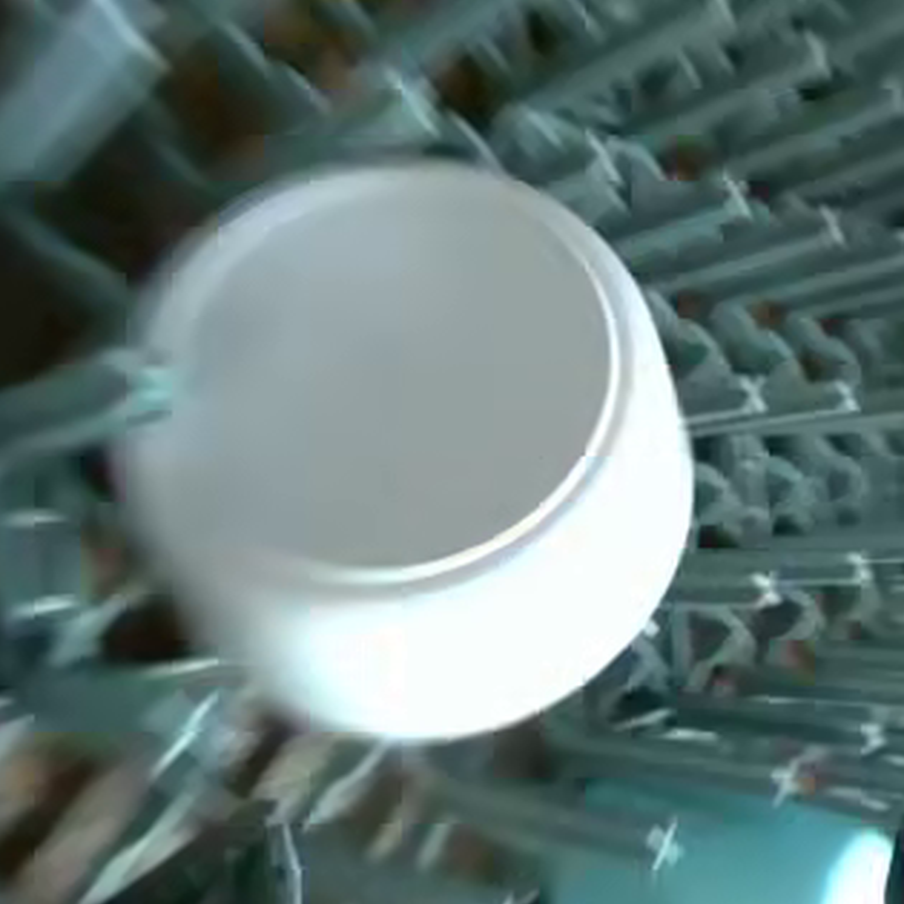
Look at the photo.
> Determine the physical width of the white bowl. (in centimeters) Just the number.
9.7
> Work out how far the light-blue cup located at (716, 902) is from the white bowl located at (400, 454). (in centimeters) Just the number.
16.0
